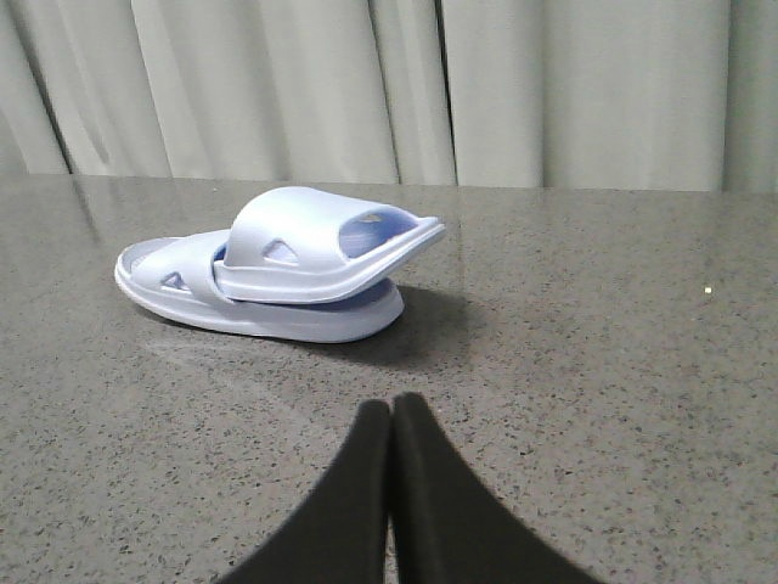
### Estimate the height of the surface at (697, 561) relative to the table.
0 mm

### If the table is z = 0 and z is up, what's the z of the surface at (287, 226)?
88 mm

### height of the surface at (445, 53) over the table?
140 mm

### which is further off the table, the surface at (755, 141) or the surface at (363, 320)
the surface at (755, 141)

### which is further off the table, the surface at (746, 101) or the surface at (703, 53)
the surface at (703, 53)

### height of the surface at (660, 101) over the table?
83 mm

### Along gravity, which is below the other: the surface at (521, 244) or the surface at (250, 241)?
the surface at (521, 244)

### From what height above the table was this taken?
207 mm

